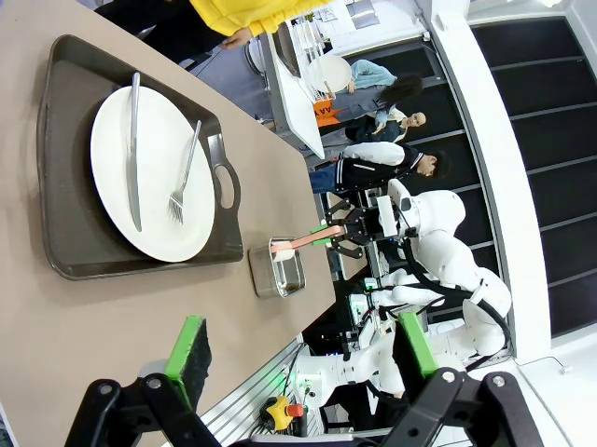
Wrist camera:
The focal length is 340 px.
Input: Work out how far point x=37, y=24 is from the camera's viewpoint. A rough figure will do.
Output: 10 in
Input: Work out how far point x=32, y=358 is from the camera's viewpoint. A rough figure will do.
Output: 9 in
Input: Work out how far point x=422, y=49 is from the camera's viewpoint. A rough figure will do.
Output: 172 in
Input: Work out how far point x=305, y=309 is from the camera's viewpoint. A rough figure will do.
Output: 36 in
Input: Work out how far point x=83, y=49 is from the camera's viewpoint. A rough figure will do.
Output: 12 in
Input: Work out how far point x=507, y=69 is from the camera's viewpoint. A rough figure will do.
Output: 150 in
